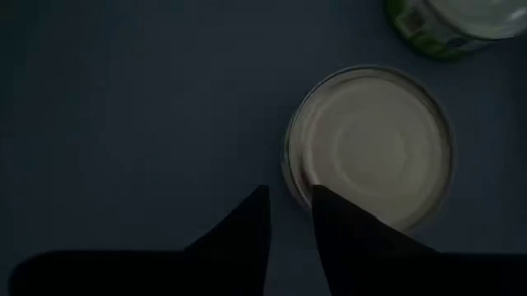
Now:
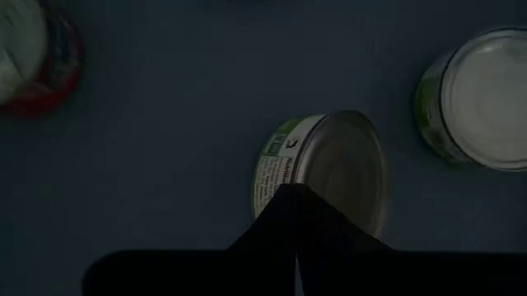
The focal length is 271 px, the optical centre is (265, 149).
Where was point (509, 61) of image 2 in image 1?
out of view
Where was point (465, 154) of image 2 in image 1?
[449, 28]
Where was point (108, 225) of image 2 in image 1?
[44, 166]
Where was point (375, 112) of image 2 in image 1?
[347, 13]
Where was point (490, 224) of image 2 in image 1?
[483, 121]
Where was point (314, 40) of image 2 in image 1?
out of view
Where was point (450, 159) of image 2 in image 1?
[433, 50]
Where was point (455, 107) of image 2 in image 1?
out of view
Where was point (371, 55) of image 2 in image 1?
out of view
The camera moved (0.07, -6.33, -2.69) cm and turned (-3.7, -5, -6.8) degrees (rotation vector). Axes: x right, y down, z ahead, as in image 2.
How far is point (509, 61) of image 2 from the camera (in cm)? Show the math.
In image 1: out of view, so can't triangulate
Estimated depth: about 15.7 cm
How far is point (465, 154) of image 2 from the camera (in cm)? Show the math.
In image 1: (449, 28)
Lens distortion: small
With the camera's turn undone = (449, 28) rotated by (3.7, 5, 6.8) degrees = (508, 24)
Disparity in y = 24 - 154 = -130 px
Pixels from centre = 24 - 149 = -125 px
Depth = (focal length * move down - pixels from centre * move ahead) / disparity = (271 * (-6.33) - (-125) * (-2.69)) / (-130) = (-1715.43 - 336.25) / (-130) = -2051.68 / (-130) = 15.8 cm
